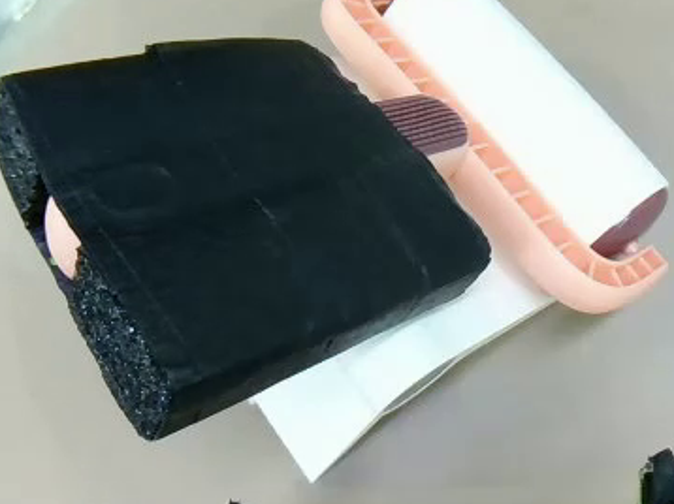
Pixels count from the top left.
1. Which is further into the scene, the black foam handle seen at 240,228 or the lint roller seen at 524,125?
the lint roller
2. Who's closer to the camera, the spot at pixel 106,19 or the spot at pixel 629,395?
the spot at pixel 629,395
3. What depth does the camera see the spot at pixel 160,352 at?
roughly 4.3 inches
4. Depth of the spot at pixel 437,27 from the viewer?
roughly 8.0 inches
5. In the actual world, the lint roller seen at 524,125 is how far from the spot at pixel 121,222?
roughly 4.9 inches
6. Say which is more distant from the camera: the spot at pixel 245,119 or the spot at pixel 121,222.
the spot at pixel 245,119
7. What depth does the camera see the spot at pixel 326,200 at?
roughly 5.7 inches
